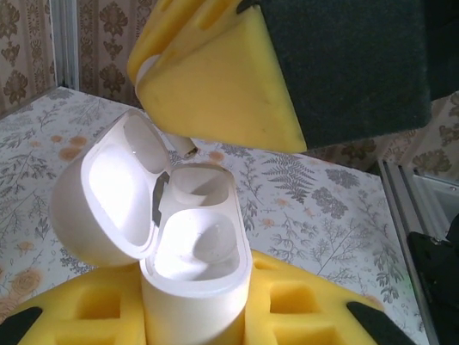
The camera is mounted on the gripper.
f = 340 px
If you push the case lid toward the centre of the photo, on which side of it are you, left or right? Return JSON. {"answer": "left"}
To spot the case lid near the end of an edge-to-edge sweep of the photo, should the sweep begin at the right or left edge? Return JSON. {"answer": "right"}
